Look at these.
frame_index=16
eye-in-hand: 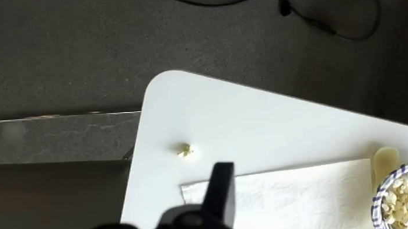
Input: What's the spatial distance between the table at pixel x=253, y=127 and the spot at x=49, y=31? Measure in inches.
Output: Close to 39.9 in.
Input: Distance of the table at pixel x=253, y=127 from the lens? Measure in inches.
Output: 23.9 in or so.
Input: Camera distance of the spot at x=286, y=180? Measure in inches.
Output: The spot at x=286, y=180 sits about 24.3 in away.
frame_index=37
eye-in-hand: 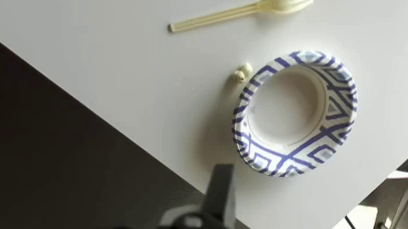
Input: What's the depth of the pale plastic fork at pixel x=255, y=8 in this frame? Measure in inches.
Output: Looks like 16.9 in.
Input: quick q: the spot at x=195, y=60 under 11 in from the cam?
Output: no
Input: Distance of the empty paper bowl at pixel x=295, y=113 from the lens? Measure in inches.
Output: Depth: 19.5 in.
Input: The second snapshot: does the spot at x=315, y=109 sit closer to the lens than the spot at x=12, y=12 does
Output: no
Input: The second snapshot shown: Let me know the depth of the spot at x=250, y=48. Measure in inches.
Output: The depth is 17.6 in.
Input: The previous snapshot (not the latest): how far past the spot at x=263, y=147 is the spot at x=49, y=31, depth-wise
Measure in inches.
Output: 31.9 in, approximately.
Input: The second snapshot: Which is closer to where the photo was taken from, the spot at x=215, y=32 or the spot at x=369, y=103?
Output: The spot at x=215, y=32 is in front.
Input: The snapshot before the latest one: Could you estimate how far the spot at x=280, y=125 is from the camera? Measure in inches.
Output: That's 23.8 in.
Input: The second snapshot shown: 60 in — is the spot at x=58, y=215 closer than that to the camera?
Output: yes
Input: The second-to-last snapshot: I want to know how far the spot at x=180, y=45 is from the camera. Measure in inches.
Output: Maybe 55.4 in.
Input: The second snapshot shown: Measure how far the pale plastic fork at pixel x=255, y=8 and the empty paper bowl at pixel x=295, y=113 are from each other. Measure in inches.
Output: It's about 5.4 in.
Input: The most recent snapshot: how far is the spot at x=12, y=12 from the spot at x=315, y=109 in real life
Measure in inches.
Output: The distance is about 12.6 in.
